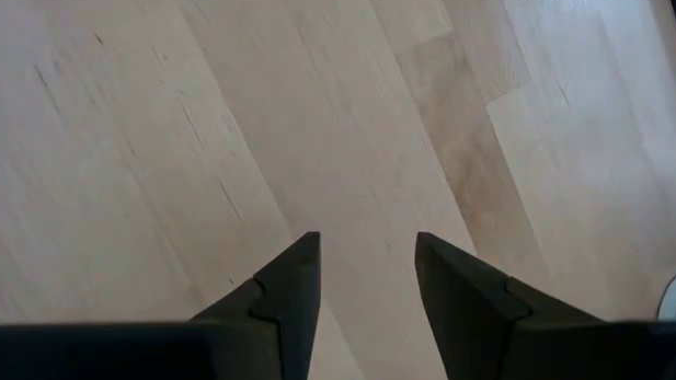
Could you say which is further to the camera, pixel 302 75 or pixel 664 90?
pixel 664 90

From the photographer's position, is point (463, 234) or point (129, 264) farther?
point (463, 234)

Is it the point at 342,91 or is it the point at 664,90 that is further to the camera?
the point at 664,90

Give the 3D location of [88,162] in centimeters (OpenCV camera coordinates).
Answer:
(-9.6, -1.1, 13.6)

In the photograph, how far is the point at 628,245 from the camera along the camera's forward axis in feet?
0.84

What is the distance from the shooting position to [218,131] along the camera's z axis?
15.5cm

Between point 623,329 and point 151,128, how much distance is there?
0.16 m

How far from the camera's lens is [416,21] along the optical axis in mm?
197

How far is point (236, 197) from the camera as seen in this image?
0.16m

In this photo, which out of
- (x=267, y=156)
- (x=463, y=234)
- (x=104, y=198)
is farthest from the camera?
(x=463, y=234)

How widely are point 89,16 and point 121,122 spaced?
0.04 meters

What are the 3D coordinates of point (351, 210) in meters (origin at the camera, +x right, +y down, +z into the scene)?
(0.007, 0.010, 0.176)

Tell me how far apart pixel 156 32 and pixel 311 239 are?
0.377ft

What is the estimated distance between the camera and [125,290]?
139 millimetres

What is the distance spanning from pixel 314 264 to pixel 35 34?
13.8 centimetres

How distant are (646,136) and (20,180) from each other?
1.259 ft

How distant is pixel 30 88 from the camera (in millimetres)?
130

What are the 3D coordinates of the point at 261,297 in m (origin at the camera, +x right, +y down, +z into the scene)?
(-0.014, 0.020, 0.066)

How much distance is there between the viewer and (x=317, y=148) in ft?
0.56

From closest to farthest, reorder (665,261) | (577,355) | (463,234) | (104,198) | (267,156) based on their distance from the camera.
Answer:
(577,355) → (104,198) → (267,156) → (463,234) → (665,261)

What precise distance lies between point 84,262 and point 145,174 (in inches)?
1.54

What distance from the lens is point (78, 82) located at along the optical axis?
5.35 inches

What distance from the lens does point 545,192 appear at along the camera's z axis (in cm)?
22.7
